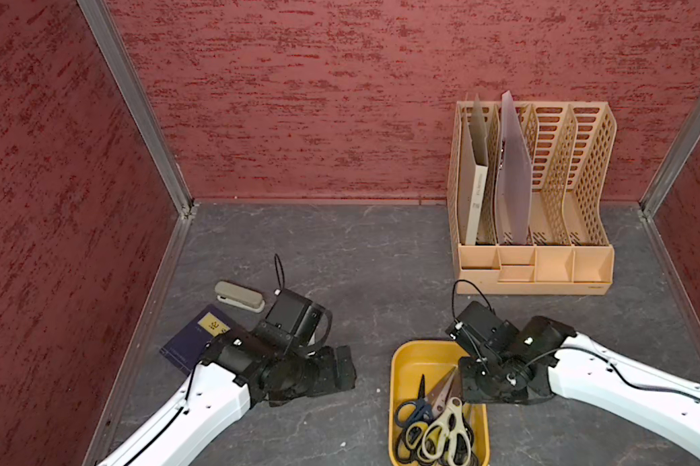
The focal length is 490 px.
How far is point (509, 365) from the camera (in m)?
0.578
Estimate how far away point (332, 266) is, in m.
1.111
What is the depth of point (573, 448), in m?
0.862
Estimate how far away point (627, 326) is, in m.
1.013
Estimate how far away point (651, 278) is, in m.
1.098
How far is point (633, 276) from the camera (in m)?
1.102
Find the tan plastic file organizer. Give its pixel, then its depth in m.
(534, 186), 1.237 m
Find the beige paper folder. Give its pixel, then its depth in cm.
(474, 161), 87.7 cm
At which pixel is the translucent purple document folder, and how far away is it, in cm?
(514, 217), 119.1 cm
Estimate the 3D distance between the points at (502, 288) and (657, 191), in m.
0.523
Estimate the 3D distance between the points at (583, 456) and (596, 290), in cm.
35.5
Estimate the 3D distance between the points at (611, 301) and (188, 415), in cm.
88.3
